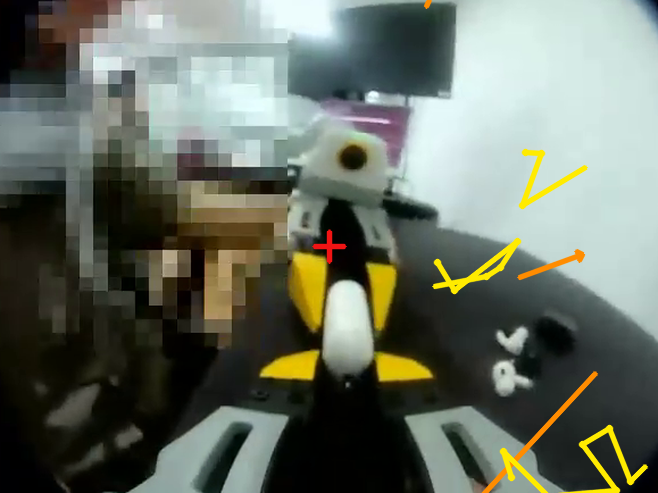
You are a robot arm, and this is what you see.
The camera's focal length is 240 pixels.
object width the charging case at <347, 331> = 23 mm
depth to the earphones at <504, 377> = 105 mm
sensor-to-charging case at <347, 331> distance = 105 mm
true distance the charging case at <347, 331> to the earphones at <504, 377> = 103 mm
